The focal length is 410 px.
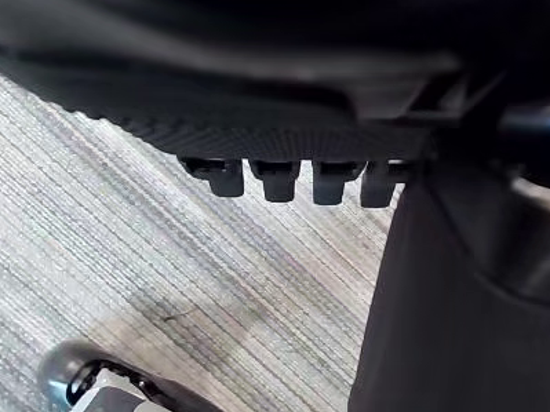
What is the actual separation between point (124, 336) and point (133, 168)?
0.18 meters

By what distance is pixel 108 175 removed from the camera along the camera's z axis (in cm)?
45.7

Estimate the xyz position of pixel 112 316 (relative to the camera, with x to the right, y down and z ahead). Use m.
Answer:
(-0.160, 0.110, 0.412)

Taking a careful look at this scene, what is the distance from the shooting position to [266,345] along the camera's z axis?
42.5cm

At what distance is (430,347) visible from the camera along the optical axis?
0.145 ft

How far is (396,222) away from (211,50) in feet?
0.11

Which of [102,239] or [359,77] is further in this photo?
[102,239]

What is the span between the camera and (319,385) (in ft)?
1.38

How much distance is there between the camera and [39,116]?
1.523 ft

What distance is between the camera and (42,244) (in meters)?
0.42

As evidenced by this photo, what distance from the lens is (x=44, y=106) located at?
46.9 cm

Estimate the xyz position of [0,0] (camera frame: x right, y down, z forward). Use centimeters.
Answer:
(-2.5, -1.9, 4.3)

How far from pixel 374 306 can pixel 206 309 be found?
385 mm

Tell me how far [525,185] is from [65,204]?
46.4 centimetres

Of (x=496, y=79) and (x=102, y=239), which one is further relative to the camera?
(x=102, y=239)

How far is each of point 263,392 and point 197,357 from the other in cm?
7.7

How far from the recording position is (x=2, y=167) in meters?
0.44

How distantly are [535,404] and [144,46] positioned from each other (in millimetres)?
53

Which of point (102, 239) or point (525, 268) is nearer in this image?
point (525, 268)

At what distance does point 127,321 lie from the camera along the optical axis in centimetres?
41.1

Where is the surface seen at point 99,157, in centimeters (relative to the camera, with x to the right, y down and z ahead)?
(-18.3, -4.9, 46.2)
